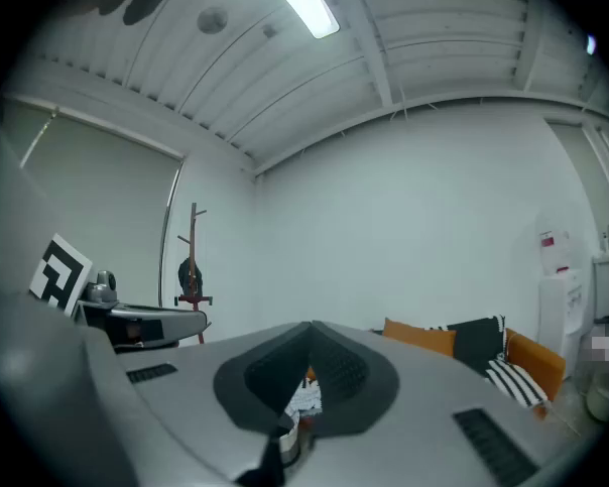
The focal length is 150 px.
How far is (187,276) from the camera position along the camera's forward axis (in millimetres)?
878

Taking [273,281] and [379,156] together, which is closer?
[379,156]

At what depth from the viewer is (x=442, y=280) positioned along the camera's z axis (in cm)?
88.4

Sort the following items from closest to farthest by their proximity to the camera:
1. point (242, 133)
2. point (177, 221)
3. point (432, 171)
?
1. point (432, 171)
2. point (177, 221)
3. point (242, 133)

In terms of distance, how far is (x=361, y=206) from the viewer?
134.9cm

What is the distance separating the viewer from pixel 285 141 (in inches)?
71.55

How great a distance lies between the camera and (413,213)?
1.088 meters

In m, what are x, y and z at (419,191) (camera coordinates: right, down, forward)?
(0.989, -0.459, 1.084)

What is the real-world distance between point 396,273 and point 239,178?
2.188 m

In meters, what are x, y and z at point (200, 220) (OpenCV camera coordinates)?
(-1.090, -0.247, 1.413)

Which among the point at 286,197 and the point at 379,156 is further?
the point at 286,197

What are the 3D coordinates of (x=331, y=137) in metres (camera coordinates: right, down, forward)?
(0.331, -1.346, 1.697)

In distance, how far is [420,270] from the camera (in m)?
0.986

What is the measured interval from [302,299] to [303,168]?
155.4 cm

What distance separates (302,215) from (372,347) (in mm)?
1659

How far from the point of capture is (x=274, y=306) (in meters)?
1.634

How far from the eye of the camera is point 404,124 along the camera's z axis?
122.3cm

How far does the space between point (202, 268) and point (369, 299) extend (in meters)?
1.574

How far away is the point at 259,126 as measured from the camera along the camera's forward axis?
61.73 inches

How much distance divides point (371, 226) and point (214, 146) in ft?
6.606

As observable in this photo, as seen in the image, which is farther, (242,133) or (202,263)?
(242,133)

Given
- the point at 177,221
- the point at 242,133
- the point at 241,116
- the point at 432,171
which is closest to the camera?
the point at 432,171

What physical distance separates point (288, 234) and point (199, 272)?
3.338ft
